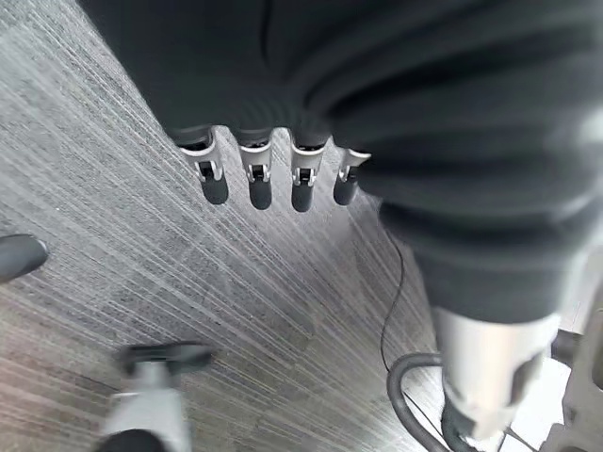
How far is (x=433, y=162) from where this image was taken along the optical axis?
0.200ft

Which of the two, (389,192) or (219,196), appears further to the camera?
(219,196)

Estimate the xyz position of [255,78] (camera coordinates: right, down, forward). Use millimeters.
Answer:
(-12, -38, 70)

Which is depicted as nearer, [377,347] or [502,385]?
[502,385]

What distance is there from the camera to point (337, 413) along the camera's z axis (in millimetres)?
1139

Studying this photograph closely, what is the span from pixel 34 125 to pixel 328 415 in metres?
1.167

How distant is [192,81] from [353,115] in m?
0.042

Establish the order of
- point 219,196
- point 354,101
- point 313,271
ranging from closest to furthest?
point 354,101 → point 219,196 → point 313,271

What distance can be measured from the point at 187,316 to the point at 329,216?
0.455 meters

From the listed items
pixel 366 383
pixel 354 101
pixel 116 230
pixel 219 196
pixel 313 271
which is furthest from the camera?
pixel 366 383

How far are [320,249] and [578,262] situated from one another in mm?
804

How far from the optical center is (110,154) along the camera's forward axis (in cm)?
51.8

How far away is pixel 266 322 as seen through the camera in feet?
2.685

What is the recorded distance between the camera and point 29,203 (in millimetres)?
473

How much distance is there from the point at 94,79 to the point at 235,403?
808mm

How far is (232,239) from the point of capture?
697 mm

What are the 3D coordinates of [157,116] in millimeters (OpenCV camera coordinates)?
(-46, -38, 90)

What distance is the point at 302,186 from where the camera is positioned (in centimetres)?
18.8

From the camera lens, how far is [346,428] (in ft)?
3.943

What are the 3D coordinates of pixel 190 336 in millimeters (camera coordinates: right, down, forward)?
(-277, 223, 699)

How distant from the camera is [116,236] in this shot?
1.834 feet

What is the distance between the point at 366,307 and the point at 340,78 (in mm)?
1066
